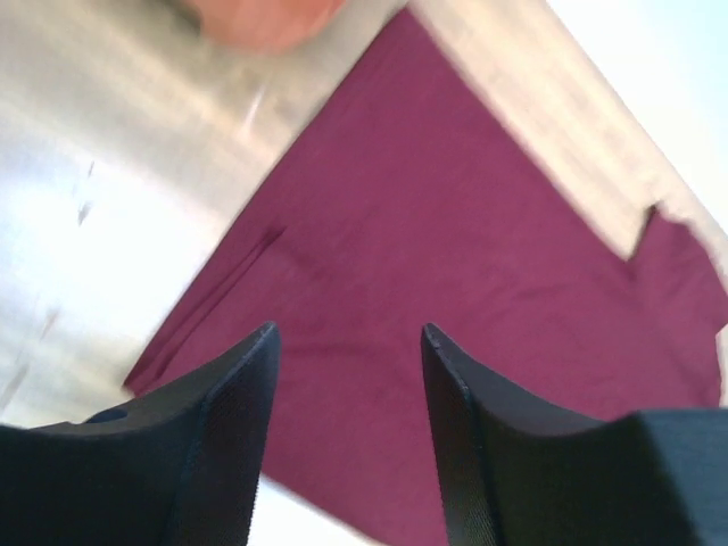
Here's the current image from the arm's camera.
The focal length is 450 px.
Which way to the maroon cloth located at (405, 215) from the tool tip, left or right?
Right.
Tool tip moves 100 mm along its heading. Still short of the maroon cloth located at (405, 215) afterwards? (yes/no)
Yes.
